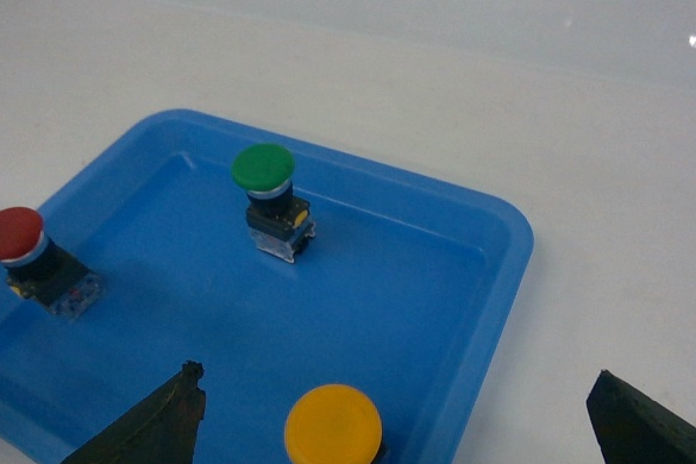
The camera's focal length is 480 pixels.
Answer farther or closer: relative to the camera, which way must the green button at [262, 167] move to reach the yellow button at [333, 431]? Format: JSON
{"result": "closer"}
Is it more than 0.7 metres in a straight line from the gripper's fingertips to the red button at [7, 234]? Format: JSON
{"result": false}
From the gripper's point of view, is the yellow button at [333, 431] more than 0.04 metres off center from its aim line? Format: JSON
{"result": true}
